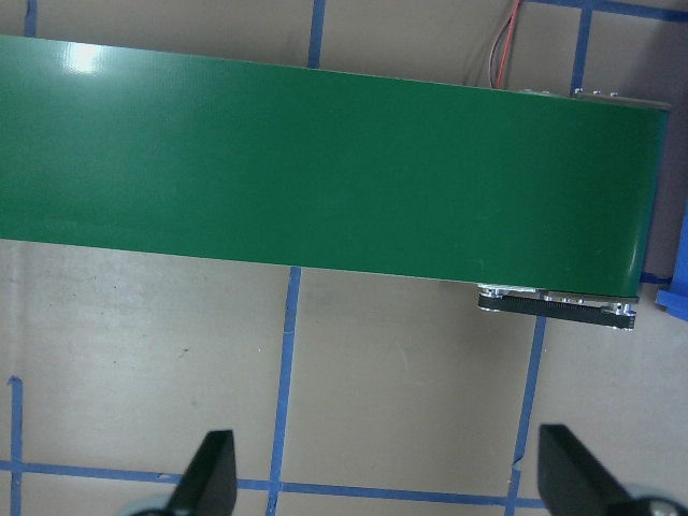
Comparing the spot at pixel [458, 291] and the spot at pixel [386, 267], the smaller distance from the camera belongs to the spot at pixel [386, 267].
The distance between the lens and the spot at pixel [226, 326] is 46.6 centimeters.
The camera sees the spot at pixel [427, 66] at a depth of 44.3 centimeters.
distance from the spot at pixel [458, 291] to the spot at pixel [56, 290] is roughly 37.0 centimeters
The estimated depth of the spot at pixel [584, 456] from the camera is 12.4 centimeters.
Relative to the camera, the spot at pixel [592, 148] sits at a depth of 38.8 centimeters.
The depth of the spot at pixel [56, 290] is 45.5 centimeters.
